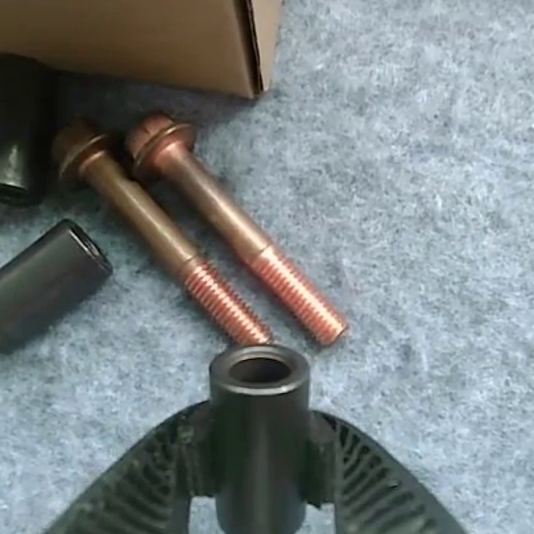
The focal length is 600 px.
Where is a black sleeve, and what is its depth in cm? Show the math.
Location: (259, 408)
Edge pixels: (216, 445), (307, 443)
Size in pixels = sqrt((307 - 216)**2 + (445 - 443)**2) = 91 px
Physical size ~ 1.7 cm
Depth = focal length * physical size / size in pixels = 600 * 1.7 / 91 = 11.2 cm
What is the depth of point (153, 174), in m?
0.156
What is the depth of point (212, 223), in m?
0.154
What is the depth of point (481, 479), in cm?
15.2
